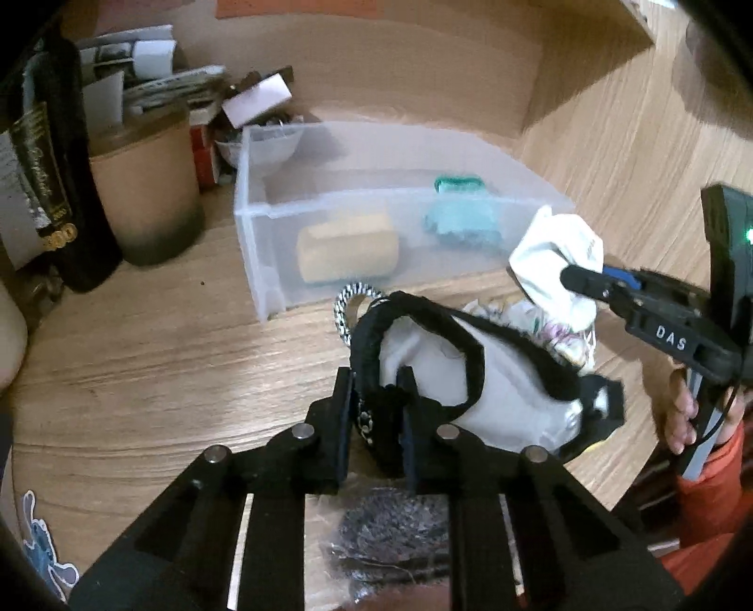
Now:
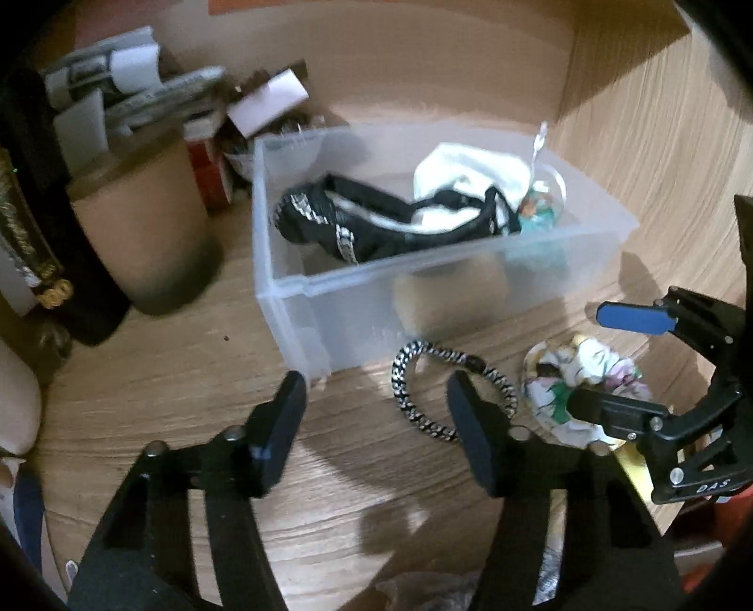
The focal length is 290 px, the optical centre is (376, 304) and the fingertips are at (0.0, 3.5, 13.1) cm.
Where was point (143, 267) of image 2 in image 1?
[140, 219]
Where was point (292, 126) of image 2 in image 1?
[275, 121]
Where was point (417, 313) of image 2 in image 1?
[357, 252]
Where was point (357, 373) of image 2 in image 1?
[307, 310]
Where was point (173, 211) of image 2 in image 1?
[173, 177]
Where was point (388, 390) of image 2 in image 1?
[332, 325]
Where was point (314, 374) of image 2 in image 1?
[272, 306]
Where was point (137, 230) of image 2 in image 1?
[140, 188]
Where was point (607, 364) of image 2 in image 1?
[539, 322]
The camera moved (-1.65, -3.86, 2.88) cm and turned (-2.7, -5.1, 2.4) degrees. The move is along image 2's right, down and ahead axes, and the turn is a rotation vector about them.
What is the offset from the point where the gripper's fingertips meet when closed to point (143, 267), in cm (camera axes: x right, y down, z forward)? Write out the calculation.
Same point in image 1: (140, 219)
Lens distortion: too large to triangulate
Depth ~ 13.0 cm
Right of the camera ~ -13.9 cm
Down from the camera ~ -2.2 cm
Offset = (right, down, depth) - fingertips = (-13.9, -2.2, 13.0) - (0.0, 3.5, 13.1) = (-13.9, -5.7, -0.1) cm
Between the fingers? no
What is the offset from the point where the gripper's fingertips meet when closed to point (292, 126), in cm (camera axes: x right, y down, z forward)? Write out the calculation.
Same point in image 1: (275, 121)
Lens distortion: too large to triangulate
Depth ~ 22.3 cm
Right of the camera ~ -7.8 cm
Down from the camera ~ -16.5 cm
Offset = (right, down, depth) - fingertips = (-7.8, -16.5, 22.3) - (0.0, 3.5, 13.1) = (-7.8, -20.0, 9.2) cm
Between the fingers? no
